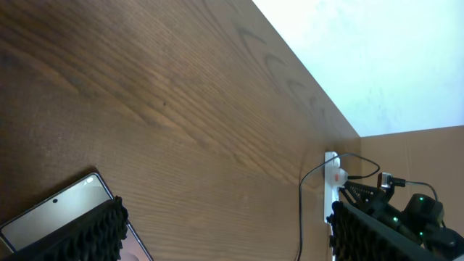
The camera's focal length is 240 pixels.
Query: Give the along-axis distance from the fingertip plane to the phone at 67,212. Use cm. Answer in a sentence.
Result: Projected onto the approach axis, the distance from the fingertips to the phone at 67,212 comes to 8.7 cm.
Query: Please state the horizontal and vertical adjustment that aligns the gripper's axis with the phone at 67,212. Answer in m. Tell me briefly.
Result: You'd move 0.152 m left and 0.088 m down.
